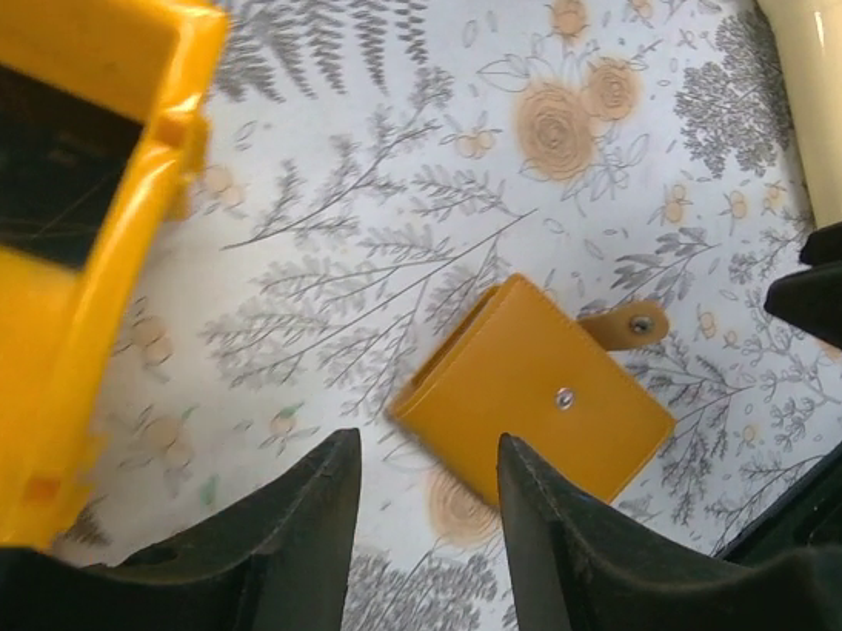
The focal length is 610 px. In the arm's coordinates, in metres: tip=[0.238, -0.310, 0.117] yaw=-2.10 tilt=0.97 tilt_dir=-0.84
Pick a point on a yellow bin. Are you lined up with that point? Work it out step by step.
Yellow bin: at (96, 77)
Spot straight below the gripper: (327, 425)
Gap right in the picture ≈ -0.082 m
Gap up in the picture ≈ 0.110 m
Picture right, in the arm's axes = (cos(yaw), sin(yaw)) = (cos(-2.10), sin(-2.10)) = (-0.505, -0.863)
Picture up, in the arm's axes = (-sin(yaw), cos(yaw)) = (0.863, -0.505)
Move = gap right × picture right + gap up × picture up = -0.082 × (-0.505, -0.863) + 0.110 × (0.863, -0.505) = (0.136, 0.015) m
Goal = tip + move = (0.238, -0.310) + (0.136, 0.015) = (0.374, -0.295) m
Length of the move = √(0.136² + 0.015²) = 0.137 m
Lined up (within 0.02 m)? 0.137 ≥ 0.02, so no
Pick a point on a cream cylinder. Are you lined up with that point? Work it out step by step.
Cream cylinder: at (818, 42)
Spot straight below the gripper: (327, 425)
Gap right in the picture ≈ 0.241 m
Gap up in the picture ≈ 0.194 m
Picture right, in the arm's axes = (cos(yaw), sin(yaw)) = (cos(-2.10), sin(-2.10)) = (-0.505, -0.863)
Picture up, in the arm's axes = (-sin(yaw), cos(yaw)) = (0.863, -0.505)
Move = gap right × picture right + gap up × picture up = 0.241 × (-0.505, -0.863) + 0.194 × (0.863, -0.505) = (0.046, -0.306) m
Goal = tip + move = (0.238, -0.310) + (0.046, -0.306) = (0.284, -0.616) m
Length of the move = √(0.046² + (-0.306)²) = 0.309 m
Lined up (within 0.02 m)? 0.309 ≥ 0.02, so no
